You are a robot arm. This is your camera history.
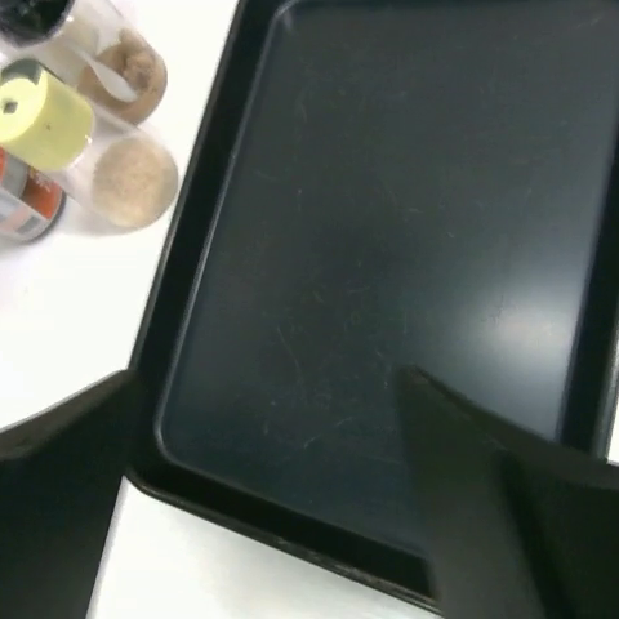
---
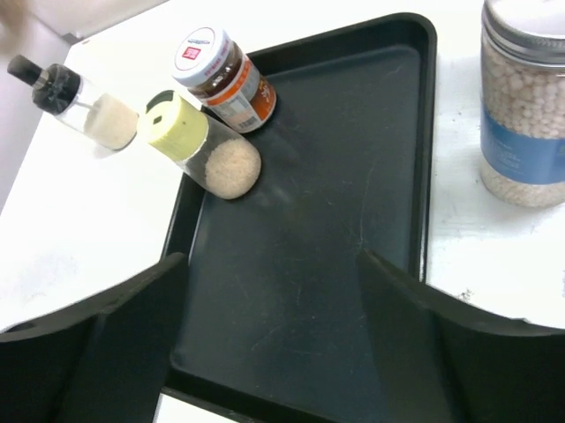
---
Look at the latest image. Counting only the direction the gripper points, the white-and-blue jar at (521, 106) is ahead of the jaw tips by 1.7 inches.
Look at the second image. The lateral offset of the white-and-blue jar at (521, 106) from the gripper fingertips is 4.1 inches right.
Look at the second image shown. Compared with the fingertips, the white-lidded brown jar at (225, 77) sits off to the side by 1.7 inches left.
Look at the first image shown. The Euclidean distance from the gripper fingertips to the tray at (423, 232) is 6.3 inches.
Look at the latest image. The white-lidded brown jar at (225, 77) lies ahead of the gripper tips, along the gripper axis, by 8.0 inches.
